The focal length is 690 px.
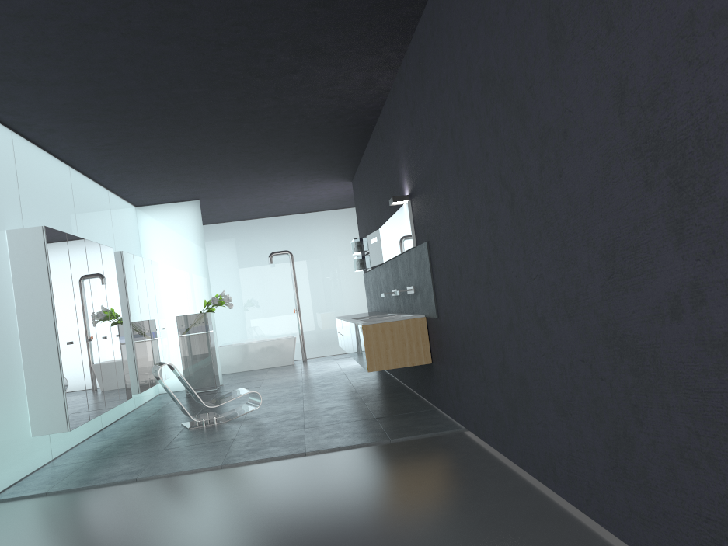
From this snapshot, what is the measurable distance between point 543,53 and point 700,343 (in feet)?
5.90

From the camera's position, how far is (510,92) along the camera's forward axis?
13.6 feet

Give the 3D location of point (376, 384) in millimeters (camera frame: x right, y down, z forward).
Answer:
(194, 1744, 10693)

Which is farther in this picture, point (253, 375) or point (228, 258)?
point (228, 258)

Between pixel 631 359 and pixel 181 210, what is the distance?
1206 cm

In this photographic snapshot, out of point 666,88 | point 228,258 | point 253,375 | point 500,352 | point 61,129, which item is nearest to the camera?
point 666,88

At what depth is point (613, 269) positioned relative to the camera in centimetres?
308

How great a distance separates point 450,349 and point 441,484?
2.08 m

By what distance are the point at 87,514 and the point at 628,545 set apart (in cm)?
399

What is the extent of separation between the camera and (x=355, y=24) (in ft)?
20.3

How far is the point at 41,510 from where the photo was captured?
5593mm

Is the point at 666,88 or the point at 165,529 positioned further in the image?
the point at 165,529

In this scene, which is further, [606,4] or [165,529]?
[165,529]

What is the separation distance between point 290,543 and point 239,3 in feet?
13.2

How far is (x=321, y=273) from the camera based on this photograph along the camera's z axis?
17966 millimetres

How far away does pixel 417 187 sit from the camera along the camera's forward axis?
737 cm

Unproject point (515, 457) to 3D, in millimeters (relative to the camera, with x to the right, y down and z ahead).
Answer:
(1102, 1339, 4968)

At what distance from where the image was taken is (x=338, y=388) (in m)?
10.8

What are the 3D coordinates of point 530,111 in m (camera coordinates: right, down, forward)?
(0.93, -0.90, 3.86)

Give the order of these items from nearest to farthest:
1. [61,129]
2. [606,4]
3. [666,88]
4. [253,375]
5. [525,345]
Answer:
[666,88] < [606,4] < [525,345] < [61,129] < [253,375]

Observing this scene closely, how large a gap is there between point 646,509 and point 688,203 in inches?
56.5

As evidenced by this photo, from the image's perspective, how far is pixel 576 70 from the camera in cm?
322

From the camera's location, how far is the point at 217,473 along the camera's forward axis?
6097mm
